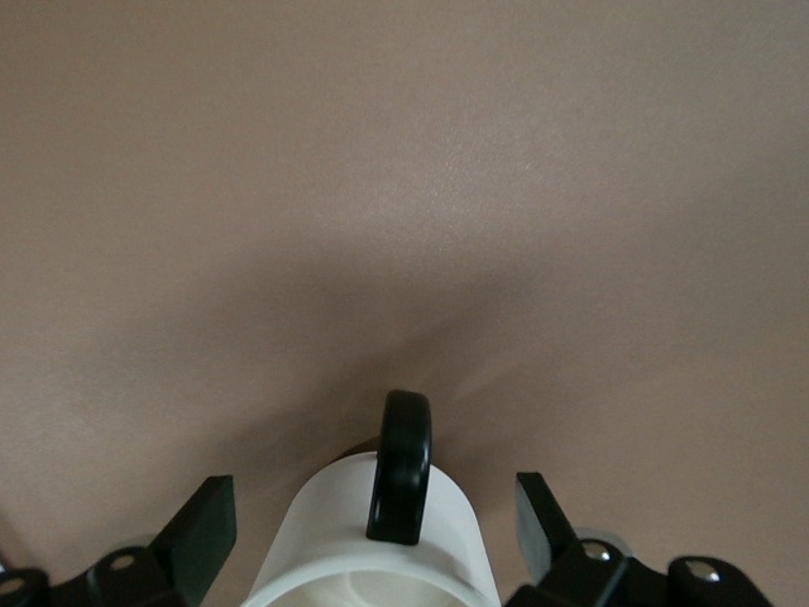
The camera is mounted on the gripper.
> What's the sideways direction that gets the gripper clear of the dark loop handle at (x=406, y=441)?
Left
> Which vertical direction, in this photo, should the gripper move to put distance between itself and the dark loop handle at (x=406, y=441)?
Down
